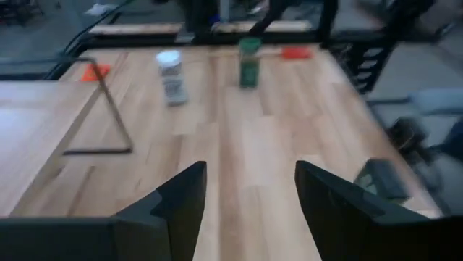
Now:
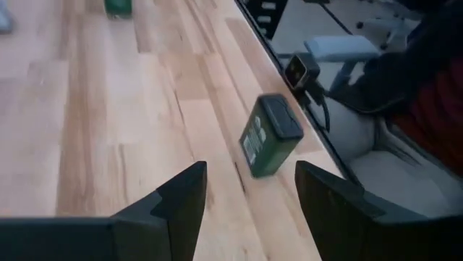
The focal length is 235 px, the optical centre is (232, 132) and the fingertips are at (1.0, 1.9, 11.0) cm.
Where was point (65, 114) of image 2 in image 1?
[219, 162]
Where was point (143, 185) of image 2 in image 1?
[273, 219]
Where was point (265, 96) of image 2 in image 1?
[374, 160]
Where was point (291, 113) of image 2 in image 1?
[400, 176]
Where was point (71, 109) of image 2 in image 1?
[222, 158]
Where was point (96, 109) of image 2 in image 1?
[237, 159]
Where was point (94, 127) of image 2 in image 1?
[237, 172]
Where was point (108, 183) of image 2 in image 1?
[250, 214]
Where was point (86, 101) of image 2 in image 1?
[231, 152]
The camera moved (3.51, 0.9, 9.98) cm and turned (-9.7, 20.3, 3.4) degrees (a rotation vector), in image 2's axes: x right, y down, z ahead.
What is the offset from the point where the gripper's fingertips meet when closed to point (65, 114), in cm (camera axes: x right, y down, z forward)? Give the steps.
In image 1: (219, 162)
Lens distortion: small
Without the rotation = (219, 162) rotated by (9.7, -20.3, -3.4) degrees = (131, 126)
Disparity in x = 131 - 65 = 66 px
Pixels from centre = 131 - 232 = -101 px
Depth = (focal length · move right - pixels from centre · move ahead) / disparity = (235 · 3.51 - (-101) · 9.98) / 66 = (824.85 - (-1007.98)) / 66 = 1832.83 / 66 = 27.8 cm
Right of the camera ≈ -20.0 cm
Down from the camera ≈ -2.2 cm
Offset = (right, down, depth) - fingertips = (-20.0, -2.2, 27.8) - (1.0, 1.9, 11.0) = (-21.0, -4.1, 16.8) cm
Between the fingers? no
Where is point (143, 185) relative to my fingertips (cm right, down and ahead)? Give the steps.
In image 1: (273, 219)
Lens distortion: small
Without the rotation = (273, 219) rotated by (9.7, -20.3, -3.4) degrees = (192, 176)
Disparity in x = 192 - 143 = 49 px
Pixels from centre = 192 - 232 = -40 px
Depth = (focal length · move right - pixels from centre · move ahead) / disparity = (235 · 3.51 - (-40) · 9.98) / 49 = (824.85 - (-399.2)) / 49 = 1224.05 / 49 = 25.0 cm
Right of the camera = (x - centre x) · depth / focal length = (143 - 232) · 25.0 / 235 = -9.5 cm
Down from the camera = (y - centre y) · depth / focal length = (185 - 132) · 25.0 / 235 = 5.6 cm
Offset = (right, down, depth) - fingertips = (-9.5, 5.6, 25.0) - (1.0, 1.9, 11.0) = (-10.5, 3.7, 14.0) cm
Between the fingers? no
